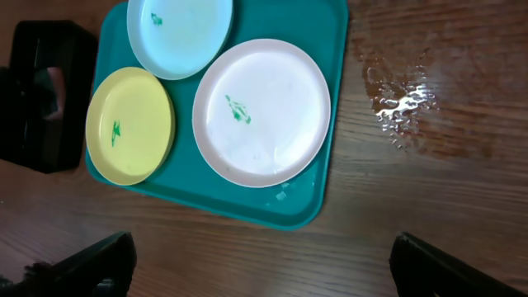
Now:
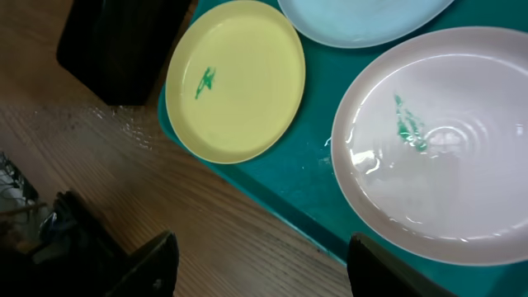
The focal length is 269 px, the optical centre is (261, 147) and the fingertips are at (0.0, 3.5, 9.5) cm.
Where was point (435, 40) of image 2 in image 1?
[230, 54]
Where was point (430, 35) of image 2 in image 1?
[227, 52]
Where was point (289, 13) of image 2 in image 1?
[150, 67]
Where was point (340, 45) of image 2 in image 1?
[185, 76]
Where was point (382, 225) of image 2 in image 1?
[247, 179]
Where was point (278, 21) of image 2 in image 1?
[145, 75]
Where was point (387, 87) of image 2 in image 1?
[219, 92]
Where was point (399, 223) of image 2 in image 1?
[255, 173]
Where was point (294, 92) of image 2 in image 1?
[168, 117]
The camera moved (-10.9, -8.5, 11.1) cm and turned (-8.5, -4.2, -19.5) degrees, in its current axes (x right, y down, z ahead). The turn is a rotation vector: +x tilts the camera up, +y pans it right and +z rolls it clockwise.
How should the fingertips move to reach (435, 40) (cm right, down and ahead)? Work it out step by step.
Same point in image 1: (230, 54)
Lens distortion: small
Without the rotation = (230, 54) rotated by (8.5, 4.2, 19.5) degrees = (290, 5)
Parallax in x = 290 - 435 = -145 px
Pixels from centre = 290 - 261 = 29 px
Depth = (focal length · move right - pixels from centre · move ahead) / parallax = (269 · (-10.9) - 29 · 11.1) / (-145) = (-2932.1 - 321.9) / (-145) = -3254 / (-145) = 22.4 cm
Right of the camera ≈ 14.7 cm
Down from the camera ≈ -9.0 cm
Offset = (right, down, depth) - fingertips = (14.7, -9.0, 22.4) - (0.0, 3.5, 9.5) = (14.7, -12.5, 12.9) cm
Between the fingers? no
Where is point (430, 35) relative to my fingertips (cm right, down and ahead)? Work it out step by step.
Same point in image 1: (227, 52)
Lens distortion: small
Without the rotation = (227, 52) rotated by (8.5, 4.2, 19.5) degrees = (288, 2)
Parallax in x = 288 - 430 = -142 px
Pixels from centre = 288 - 261 = 27 px
Depth = (focal length · move right - pixels from centre · move ahead) / parallax = (269 · (-10.9) - 27 · 11.1) / (-142) = (-2932.1 - 299.7) / (-142) = -3231.8 / (-142) = 22.8 cm
Right of the camera ≈ 14.5 cm
Down from the camera ≈ -9.6 cm
Offset = (right, down, depth) - fingertips = (14.5, -9.6, 22.8) - (0.0, 3.5, 9.5) = (14.5, -13.1, 13.3) cm
Between the fingers? no
